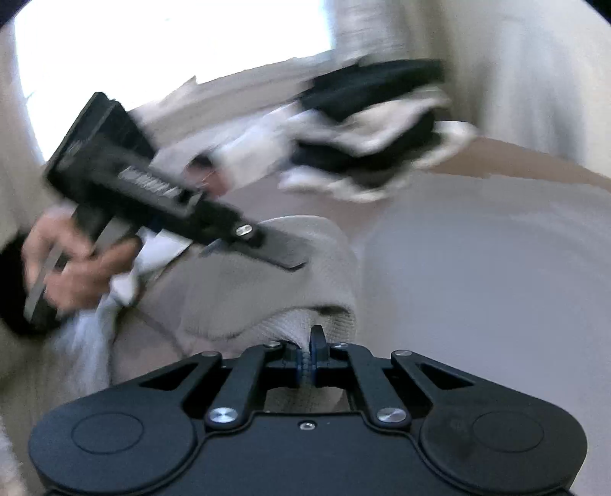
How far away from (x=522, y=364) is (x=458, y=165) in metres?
0.527

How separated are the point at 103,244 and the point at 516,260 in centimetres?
43.0

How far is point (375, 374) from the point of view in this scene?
0.076 metres

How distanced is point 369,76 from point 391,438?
635 millimetres

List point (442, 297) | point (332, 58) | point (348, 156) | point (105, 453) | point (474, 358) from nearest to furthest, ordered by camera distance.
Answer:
point (105, 453)
point (474, 358)
point (442, 297)
point (348, 156)
point (332, 58)

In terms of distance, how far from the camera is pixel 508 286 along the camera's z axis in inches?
10.45

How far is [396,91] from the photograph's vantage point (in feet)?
1.536

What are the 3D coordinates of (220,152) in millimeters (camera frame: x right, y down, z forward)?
(-258, -350, 787)

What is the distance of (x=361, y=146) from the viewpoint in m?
0.459

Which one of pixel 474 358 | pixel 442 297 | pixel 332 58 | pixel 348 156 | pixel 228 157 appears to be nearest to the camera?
pixel 474 358

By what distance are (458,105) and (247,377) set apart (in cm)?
142.8

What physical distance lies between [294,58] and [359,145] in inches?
36.46

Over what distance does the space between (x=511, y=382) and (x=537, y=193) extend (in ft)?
1.403

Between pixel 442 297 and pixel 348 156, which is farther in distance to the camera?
pixel 348 156

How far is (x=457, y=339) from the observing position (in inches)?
9.37

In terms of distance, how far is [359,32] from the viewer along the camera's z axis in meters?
0.888

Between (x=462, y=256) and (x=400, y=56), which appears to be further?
(x=400, y=56)

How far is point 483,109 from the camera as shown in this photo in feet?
2.601

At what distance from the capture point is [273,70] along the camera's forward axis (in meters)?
1.014

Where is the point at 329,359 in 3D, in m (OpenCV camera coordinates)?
(0.009, 0.033, 0.100)

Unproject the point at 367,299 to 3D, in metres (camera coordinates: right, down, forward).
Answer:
(0.069, 0.035, 0.315)

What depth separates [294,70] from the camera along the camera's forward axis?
3.356ft
